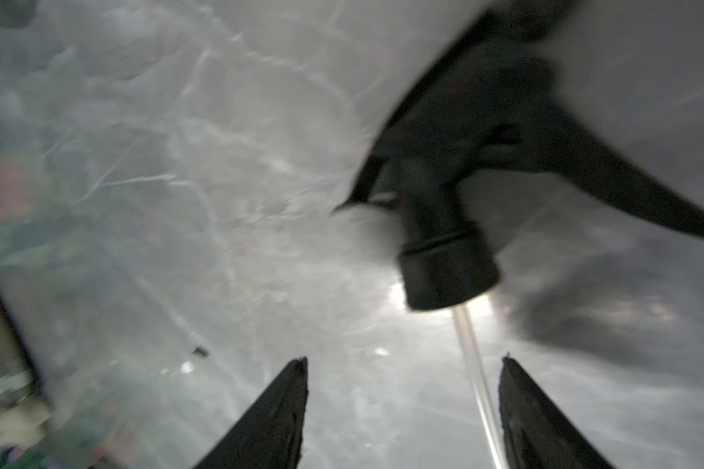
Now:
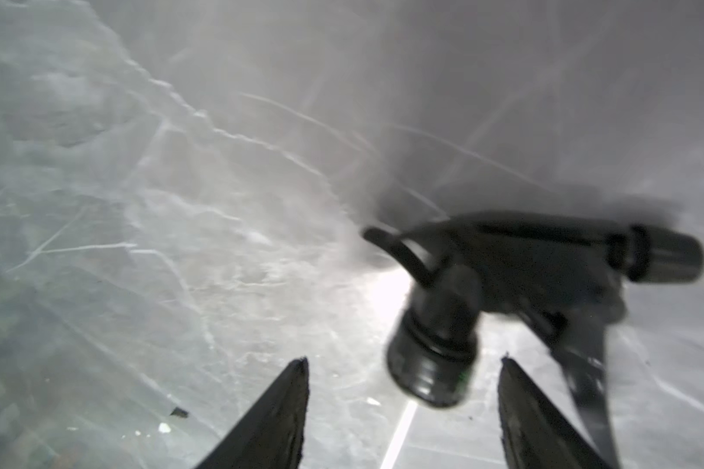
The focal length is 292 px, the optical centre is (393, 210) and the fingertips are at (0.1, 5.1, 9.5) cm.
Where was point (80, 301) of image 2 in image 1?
[126, 234]
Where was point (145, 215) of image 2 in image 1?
[184, 145]
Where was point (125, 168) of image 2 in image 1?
[170, 99]
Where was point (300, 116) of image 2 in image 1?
[327, 33]
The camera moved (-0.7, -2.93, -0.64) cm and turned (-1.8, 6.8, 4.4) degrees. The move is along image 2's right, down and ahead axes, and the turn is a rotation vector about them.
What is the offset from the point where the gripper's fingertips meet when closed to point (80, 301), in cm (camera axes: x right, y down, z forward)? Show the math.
In image 1: (126, 234)
Lens distortion: small, but non-square pixels can throw off triangulation
Estimated depth ≈ 18.6 cm
Right of the camera ≈ -20.1 cm
Down from the camera ≈ 5.4 cm
Offset = (right, down, depth) - fingertips = (-20.1, 5.4, 18.6) - (0.1, 5.1, 9.5) = (-20.2, 0.3, 9.1) cm
Between the fingers? no
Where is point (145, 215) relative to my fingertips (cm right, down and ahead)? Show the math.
In image 1: (184, 145)
Lens distortion: small, but non-square pixels can throw off triangulation
Estimated depth ≈ 14.6 cm
Right of the camera = (x - centre x) * depth / focal length = (145 - 393) * 14.6 / 292 = -12.4 cm
Down from the camera = (y - centre y) * depth / focal length = (215 - 210) * 14.6 / 292 = 0.2 cm
Offset = (right, down, depth) - fingertips = (-12.4, 0.2, 14.6) - (0.1, 5.1, 9.5) = (-12.5, -4.9, 5.1) cm
Between the fingers? no
